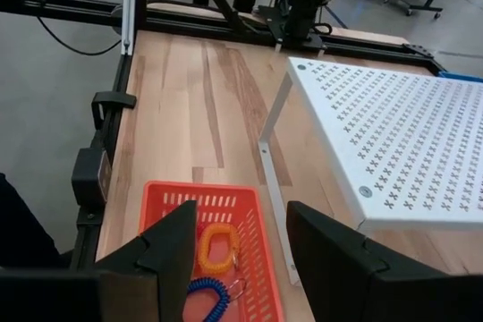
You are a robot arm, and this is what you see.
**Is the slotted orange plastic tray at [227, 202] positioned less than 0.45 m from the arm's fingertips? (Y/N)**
Y

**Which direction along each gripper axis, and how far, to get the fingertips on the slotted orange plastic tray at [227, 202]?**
right: 0.002 m, down: 0.089 m and forward: 0.170 m

